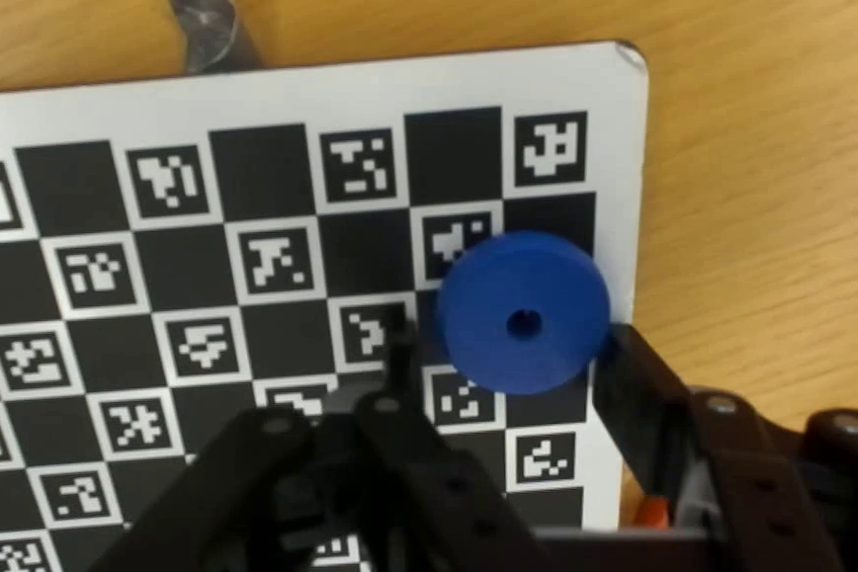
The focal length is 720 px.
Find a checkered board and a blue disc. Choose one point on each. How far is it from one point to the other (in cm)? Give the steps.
Checkered board: at (68, 269), depth ≈ 15.9 cm
Blue disc: at (521, 303), depth ≈ 15.4 cm
Gap in the image plane ≈ 9.9 cm
Depth gap = 15.9 - 15.4 = 0.5 cm
Distance = sqrt(gap in the image plane^2 + depth gap^2) = sqrt(9.9^2 + 0.5^2) = 9.9 cm
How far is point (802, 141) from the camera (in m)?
0.171
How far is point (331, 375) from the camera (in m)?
0.172
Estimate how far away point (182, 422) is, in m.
0.177
